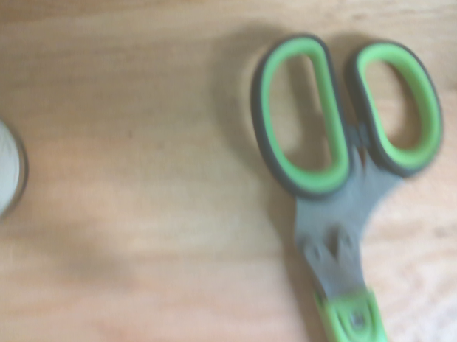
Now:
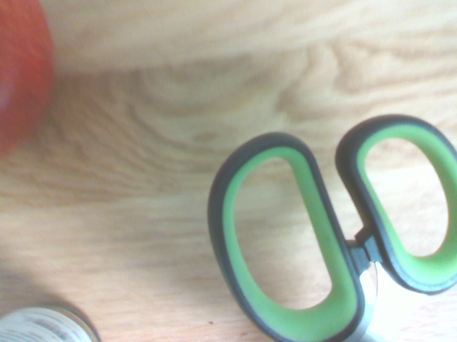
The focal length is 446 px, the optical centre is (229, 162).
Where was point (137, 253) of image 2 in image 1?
[61, 68]
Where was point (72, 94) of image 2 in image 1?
out of view
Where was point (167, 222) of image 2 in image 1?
[88, 40]
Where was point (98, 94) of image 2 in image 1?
out of view
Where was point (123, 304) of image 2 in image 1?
[48, 116]
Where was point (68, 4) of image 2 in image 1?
out of view
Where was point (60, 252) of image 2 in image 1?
out of view
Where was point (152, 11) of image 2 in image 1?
out of view
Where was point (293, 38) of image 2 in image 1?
out of view
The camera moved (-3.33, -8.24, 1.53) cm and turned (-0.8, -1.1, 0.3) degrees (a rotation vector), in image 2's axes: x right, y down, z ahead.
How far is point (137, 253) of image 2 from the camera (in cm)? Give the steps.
Same point in image 1: (61, 68)
Lens distortion: small
Without the rotation = (61, 68) rotated by (0.8, 1.1, -0.3) degrees = (70, 63)
Parallax in y = 63 − 253 = -190 px
Pixels from centre = 63 − 162 = -99 px
Depth = (focal length × move down − pixels from centre × move ahead) / parallax = (446 × (-8.24) − (-99) × 1.53) / (-190) = (-3675.04 − (-151.47)) / (-190) = -3523.57 / (-190) = 18.5 cm
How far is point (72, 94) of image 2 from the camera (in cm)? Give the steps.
Same point in image 1: out of view, so can't triangulate
Depth by eye ≈ 18.5 cm
